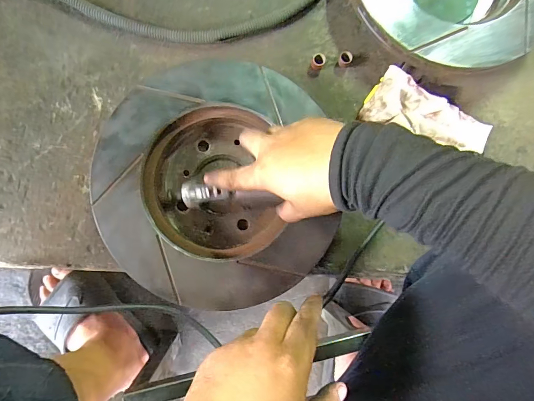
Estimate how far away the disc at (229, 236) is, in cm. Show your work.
Endpoints: (93, 216), (340, 216)
True size ≈ 26.0 cm
Apparent size = 340 − 93 = 247 px
Focal length ≈ 350 px
Depth = focal length × true size ÷ apparent size = 350 × 26.0 ÷ 247 = 36.8 cm
